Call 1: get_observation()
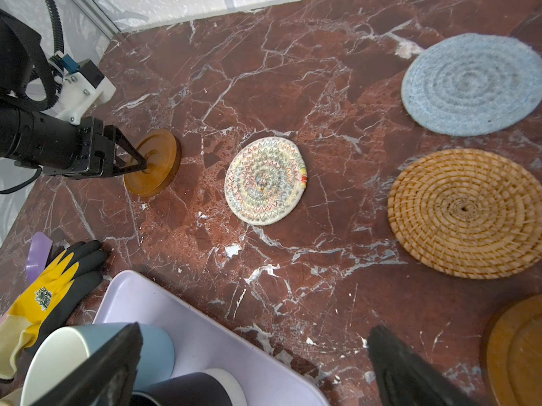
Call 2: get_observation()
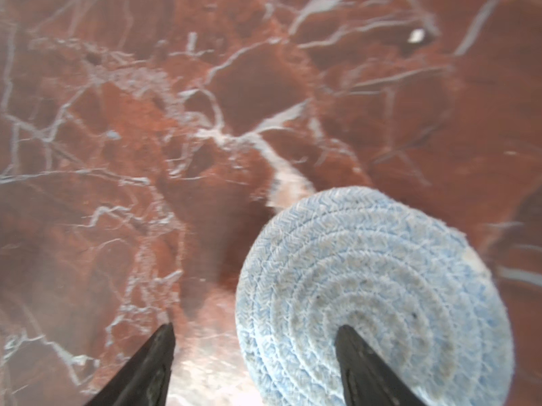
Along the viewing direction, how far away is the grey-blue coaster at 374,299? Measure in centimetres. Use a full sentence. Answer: From the viewpoint of this photo, the grey-blue coaster at 374,299 is 9.8 centimetres away.
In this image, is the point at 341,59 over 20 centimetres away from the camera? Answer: no
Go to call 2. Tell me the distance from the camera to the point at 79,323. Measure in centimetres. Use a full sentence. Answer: The point at 79,323 has a depth from the camera of 12.9 centimetres.
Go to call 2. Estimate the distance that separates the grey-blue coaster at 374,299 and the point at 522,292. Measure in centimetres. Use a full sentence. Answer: Taking depth into account, the grey-blue coaster at 374,299 and the point at 522,292 are 5.3 centimetres apart.
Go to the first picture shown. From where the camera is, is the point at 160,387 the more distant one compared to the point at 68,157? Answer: no
